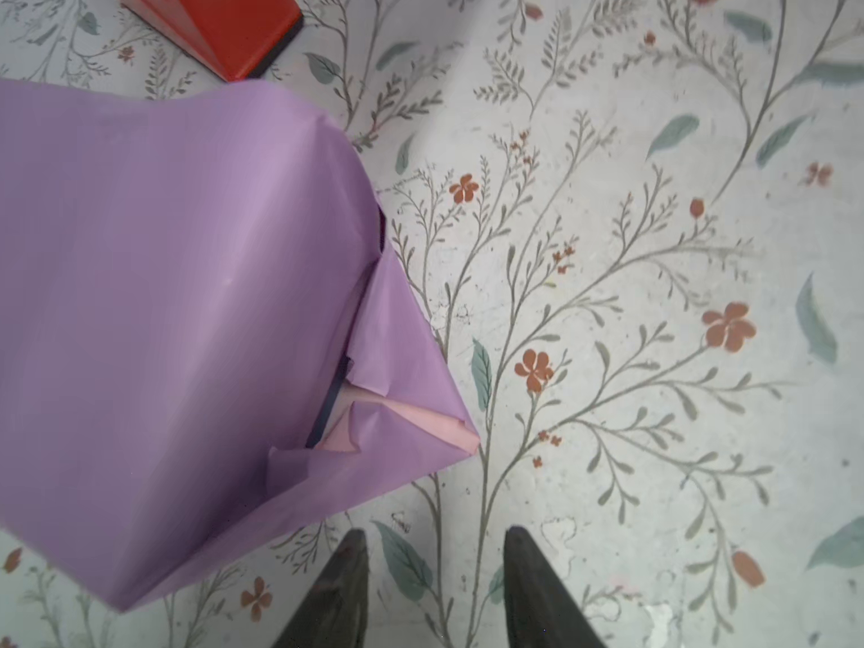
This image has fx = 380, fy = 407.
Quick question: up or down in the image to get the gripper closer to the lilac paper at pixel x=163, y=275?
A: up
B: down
A
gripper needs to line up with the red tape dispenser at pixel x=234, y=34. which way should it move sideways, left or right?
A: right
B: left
B
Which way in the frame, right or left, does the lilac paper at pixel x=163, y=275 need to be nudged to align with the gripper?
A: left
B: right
B
